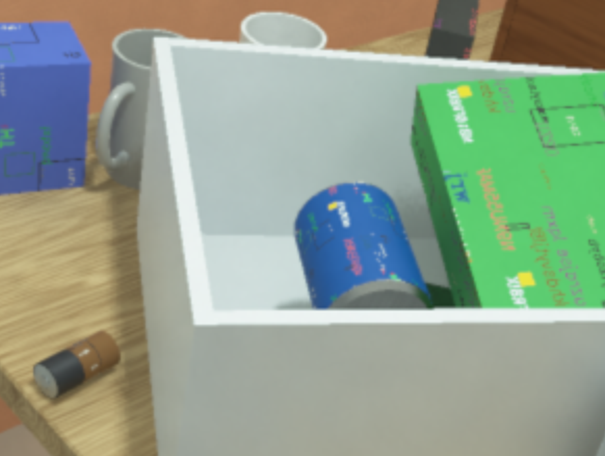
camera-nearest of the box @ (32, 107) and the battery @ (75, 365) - The battery
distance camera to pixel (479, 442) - 68 centimeters
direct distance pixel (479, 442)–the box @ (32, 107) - 43 centimeters
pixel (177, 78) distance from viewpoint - 83 centimeters
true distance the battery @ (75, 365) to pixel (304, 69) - 27 centimeters
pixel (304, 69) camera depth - 84 centimeters
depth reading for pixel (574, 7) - 110 centimeters
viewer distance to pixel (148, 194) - 83 centimeters
